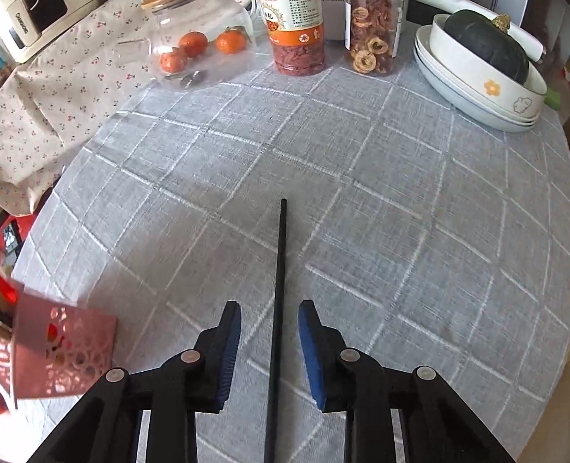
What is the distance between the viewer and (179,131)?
22.5 cm

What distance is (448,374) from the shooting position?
126mm

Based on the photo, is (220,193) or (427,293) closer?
(427,293)

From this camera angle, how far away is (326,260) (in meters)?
0.165

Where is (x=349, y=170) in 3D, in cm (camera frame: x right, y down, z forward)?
(5.0, -4.7, 18.7)

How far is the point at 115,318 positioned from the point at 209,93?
0.242 meters

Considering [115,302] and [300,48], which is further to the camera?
[300,48]

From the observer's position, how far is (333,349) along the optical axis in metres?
0.084

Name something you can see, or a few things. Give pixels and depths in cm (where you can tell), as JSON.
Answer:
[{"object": "holder", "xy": [62, 349]}, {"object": "dark squash", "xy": [487, 42]}, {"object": "single black chopstick", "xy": [278, 283], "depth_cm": 16.2}]

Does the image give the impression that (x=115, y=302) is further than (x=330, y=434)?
Yes

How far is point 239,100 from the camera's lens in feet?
0.757

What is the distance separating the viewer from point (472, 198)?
16.8cm

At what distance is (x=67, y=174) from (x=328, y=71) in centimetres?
34.5

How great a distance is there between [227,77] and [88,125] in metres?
0.374

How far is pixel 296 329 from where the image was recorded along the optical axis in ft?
0.494

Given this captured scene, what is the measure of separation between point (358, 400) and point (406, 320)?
4.14 inches

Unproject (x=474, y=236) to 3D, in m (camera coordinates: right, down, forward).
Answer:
(0.147, 0.002, 0.157)

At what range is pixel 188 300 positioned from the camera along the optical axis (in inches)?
6.44
